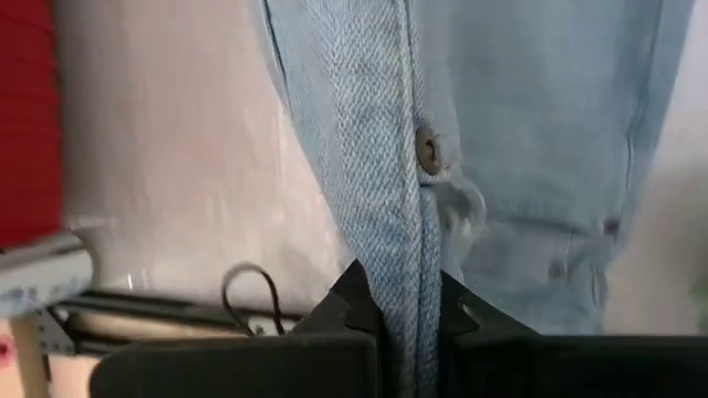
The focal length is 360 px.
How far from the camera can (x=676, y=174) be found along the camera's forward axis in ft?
0.77

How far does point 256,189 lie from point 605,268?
29.0 cm

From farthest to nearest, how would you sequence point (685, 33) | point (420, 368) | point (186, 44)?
point (186, 44), point (685, 33), point (420, 368)

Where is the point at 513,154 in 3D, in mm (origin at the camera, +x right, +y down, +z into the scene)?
(111, -34, 252)

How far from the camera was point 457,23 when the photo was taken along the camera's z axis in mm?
249

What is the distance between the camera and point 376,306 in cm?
6.8

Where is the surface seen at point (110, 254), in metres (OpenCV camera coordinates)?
(-0.279, 0.059, 0.401)

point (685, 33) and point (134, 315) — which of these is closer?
point (685, 33)

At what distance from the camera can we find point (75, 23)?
362 millimetres

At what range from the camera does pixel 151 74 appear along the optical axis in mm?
347

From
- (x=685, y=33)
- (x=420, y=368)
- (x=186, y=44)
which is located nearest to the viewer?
(x=420, y=368)

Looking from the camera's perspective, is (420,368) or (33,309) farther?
(33,309)

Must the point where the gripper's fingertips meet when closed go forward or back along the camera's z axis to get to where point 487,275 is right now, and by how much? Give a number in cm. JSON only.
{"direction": "forward", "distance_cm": 15.4}

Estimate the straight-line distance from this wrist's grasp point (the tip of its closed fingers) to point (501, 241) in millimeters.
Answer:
178

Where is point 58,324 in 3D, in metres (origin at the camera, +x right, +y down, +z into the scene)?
(-0.357, 0.146, 0.423)

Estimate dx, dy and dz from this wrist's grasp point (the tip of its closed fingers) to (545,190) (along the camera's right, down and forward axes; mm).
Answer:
(122, -27, 139)

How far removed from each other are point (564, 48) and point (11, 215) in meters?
0.46

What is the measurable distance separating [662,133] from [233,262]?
14.22 inches

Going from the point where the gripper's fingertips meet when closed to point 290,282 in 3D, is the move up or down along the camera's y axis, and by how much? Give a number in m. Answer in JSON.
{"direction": "down", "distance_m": 0.056}

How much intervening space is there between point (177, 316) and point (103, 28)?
30.0 centimetres

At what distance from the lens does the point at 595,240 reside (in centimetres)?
25.0

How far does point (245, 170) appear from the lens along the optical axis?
33.5cm

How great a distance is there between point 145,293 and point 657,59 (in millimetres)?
498

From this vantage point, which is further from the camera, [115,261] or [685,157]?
[115,261]

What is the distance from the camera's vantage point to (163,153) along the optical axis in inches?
14.12

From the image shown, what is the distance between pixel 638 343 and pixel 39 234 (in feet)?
1.48

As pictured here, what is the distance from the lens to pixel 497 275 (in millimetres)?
262
